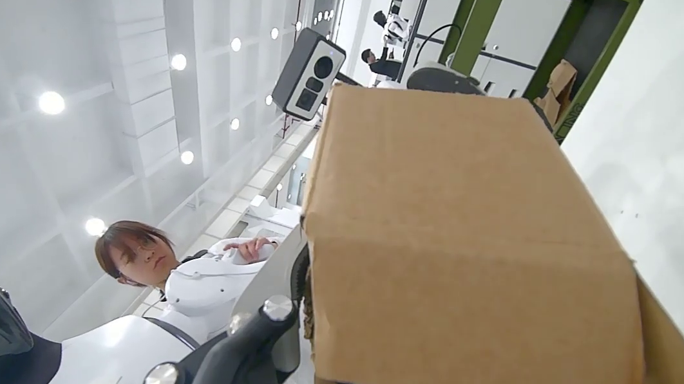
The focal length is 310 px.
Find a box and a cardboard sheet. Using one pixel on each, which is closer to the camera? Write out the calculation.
Box: at (554, 101), depth ≈ 74.5 cm
Cardboard sheet: at (468, 271), depth ≈ 6.6 cm
Compare the depths: 6.6 < 74.5
Answer: cardboard sheet
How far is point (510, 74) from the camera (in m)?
1.077
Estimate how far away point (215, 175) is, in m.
5.554
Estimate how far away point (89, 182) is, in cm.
362.8
